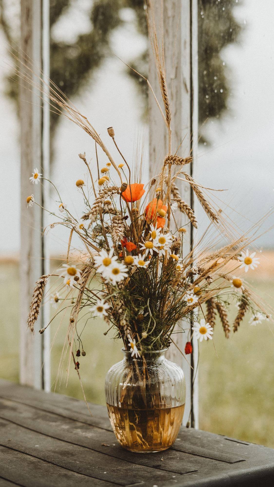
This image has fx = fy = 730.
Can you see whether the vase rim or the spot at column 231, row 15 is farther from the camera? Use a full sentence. In terms of distance to the camera, between the vase rim and the spot at column 231, row 15 the larger belongs to the spot at column 231, row 15.
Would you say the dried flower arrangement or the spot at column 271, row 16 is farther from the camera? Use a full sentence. Seen from the camera, of the dried flower arrangement and the spot at column 271, row 16 the further one is the spot at column 271, row 16.
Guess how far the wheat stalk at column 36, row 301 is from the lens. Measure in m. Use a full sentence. The wheat stalk at column 36, row 301 is at a depth of 1.10 meters.
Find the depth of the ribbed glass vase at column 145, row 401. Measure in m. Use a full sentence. The depth of the ribbed glass vase at column 145, row 401 is 1.14 meters.
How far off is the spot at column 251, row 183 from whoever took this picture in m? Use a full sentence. In camera coordinates, the spot at column 251, row 183 has a depth of 1.37 meters.
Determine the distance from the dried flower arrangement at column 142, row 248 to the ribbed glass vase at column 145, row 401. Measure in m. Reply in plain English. Straight-line distance, the dried flower arrangement at column 142, row 248 to the ribbed glass vase at column 145, row 401: 0.24 meters.
